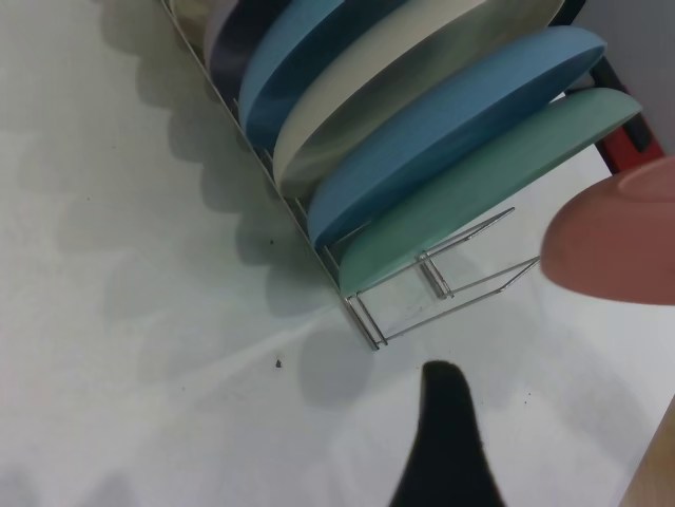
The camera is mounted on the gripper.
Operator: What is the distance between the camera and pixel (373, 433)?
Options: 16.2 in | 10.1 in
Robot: 16.2 in
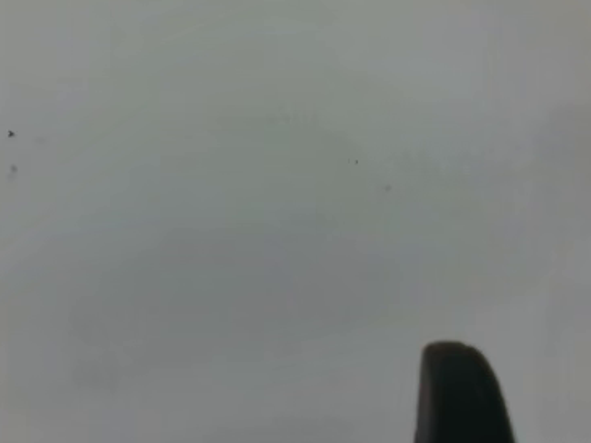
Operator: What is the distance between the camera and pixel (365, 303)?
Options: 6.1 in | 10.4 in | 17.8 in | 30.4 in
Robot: 17.8 in
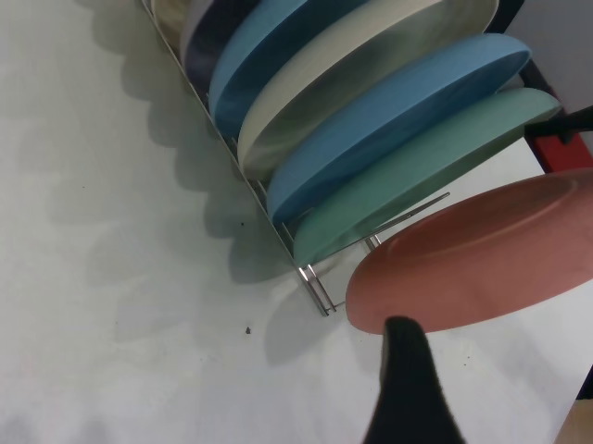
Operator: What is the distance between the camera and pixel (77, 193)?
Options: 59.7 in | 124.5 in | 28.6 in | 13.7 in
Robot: 13.7 in
